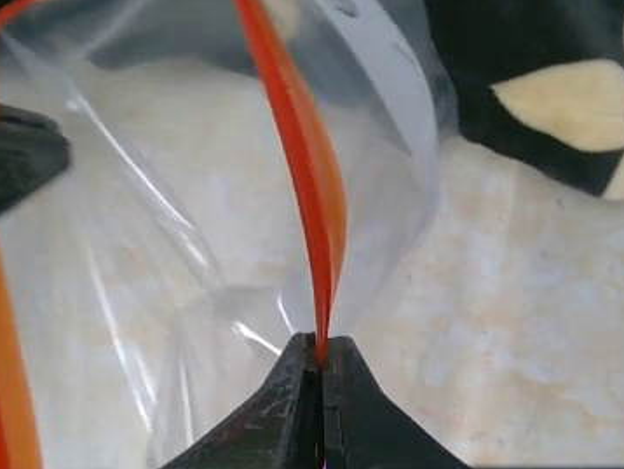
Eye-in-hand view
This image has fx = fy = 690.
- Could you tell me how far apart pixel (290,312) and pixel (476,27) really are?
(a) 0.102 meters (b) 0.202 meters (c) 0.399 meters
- (b) 0.202 meters
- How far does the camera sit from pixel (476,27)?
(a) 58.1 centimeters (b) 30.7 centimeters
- (b) 30.7 centimeters
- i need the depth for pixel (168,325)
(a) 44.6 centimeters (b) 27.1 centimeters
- (a) 44.6 centimeters
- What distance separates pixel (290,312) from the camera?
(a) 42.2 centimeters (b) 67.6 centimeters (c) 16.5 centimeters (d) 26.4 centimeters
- (a) 42.2 centimeters
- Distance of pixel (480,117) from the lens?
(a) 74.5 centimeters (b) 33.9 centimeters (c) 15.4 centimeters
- (b) 33.9 centimeters
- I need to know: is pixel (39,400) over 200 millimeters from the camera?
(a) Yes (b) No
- (a) Yes
